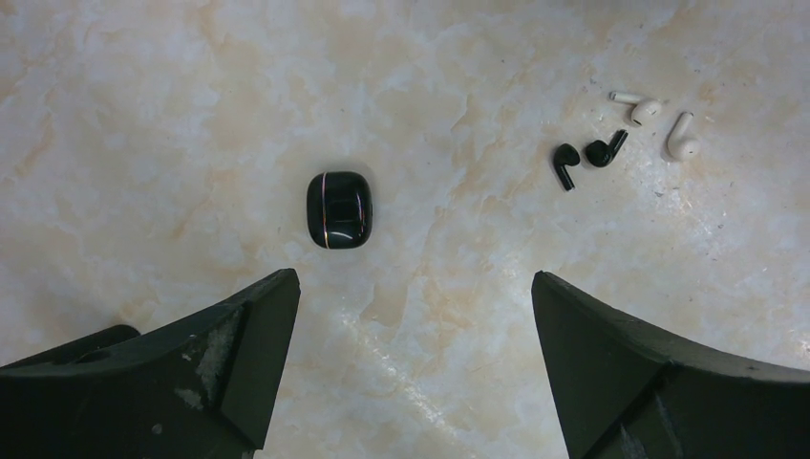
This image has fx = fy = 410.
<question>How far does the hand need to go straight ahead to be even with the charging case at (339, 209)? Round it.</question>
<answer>11 centimetres</answer>
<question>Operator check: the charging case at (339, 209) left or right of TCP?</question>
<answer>left</answer>
